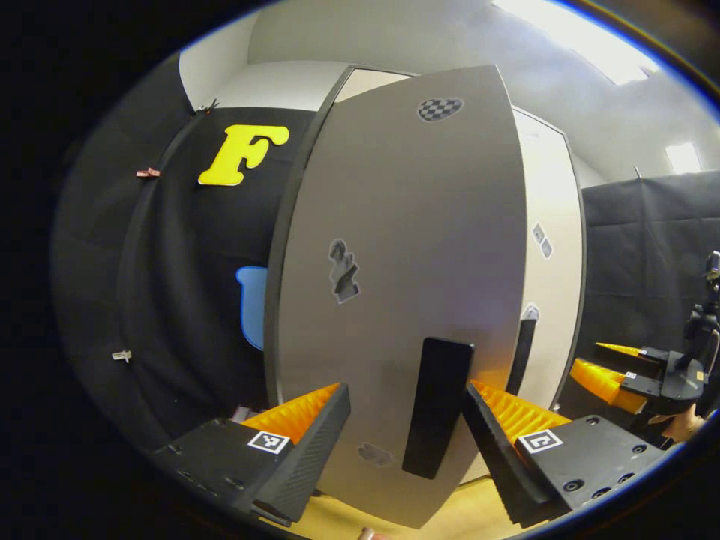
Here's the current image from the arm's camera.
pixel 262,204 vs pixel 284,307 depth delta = 48.8 cm
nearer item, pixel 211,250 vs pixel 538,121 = Pixel 538,121
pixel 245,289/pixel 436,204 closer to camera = Pixel 436,204
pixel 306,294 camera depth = 27.5 cm
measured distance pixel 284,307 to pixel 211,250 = 62.3 cm
